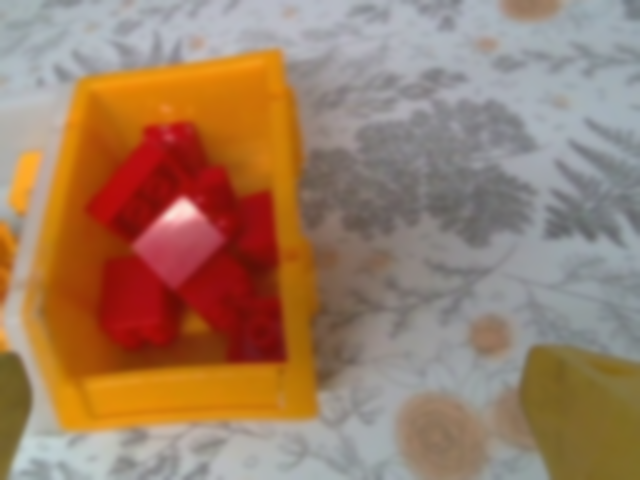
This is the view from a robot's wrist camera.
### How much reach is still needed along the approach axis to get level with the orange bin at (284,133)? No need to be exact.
Approximately 16 centimetres

